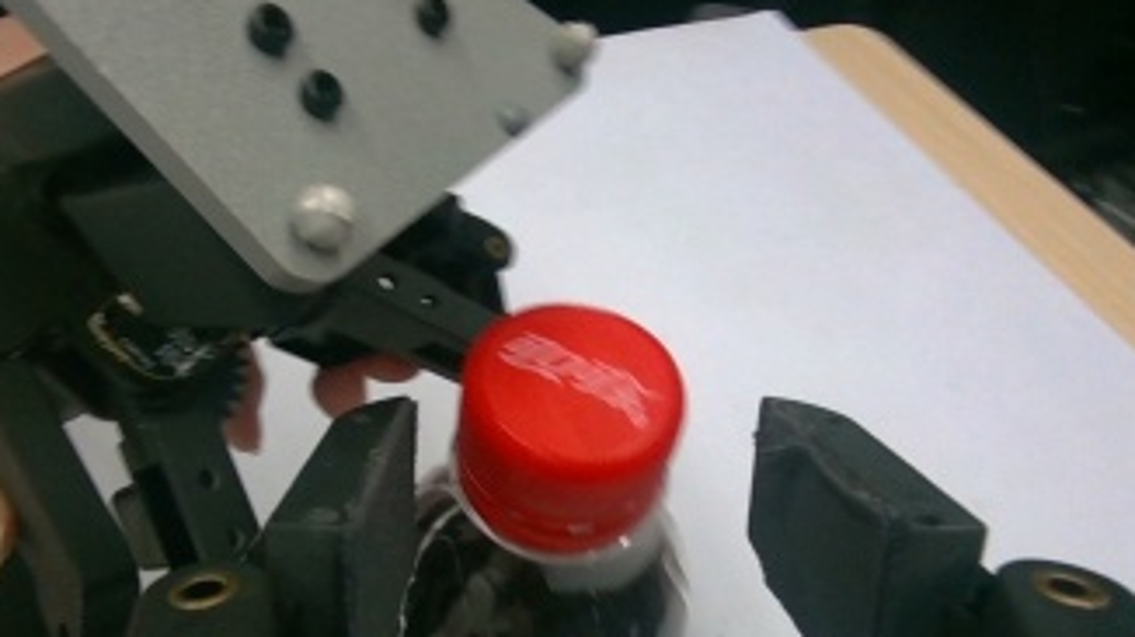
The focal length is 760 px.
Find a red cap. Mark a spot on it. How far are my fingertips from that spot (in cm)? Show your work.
Where the fingertips would meet: at (577, 454), depth: about 11.2 cm
Red cap: at (569, 419), depth: about 8.3 cm
Ahead = object depth - fingertip depth = 8.3 - 11.2 = -2.9 cm
Right of the fingertips: about -0.3 cm
Down from the fingertips: about -0.5 cm
Total distance = sqrt(ahead^2 + right^2 + down^2) = sqrt((-2.9)^2 + (-0.3)^2 + (-0.5)^2) = 3.0 cm
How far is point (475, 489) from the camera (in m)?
0.091
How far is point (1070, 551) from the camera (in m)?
0.307
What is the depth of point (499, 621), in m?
0.106
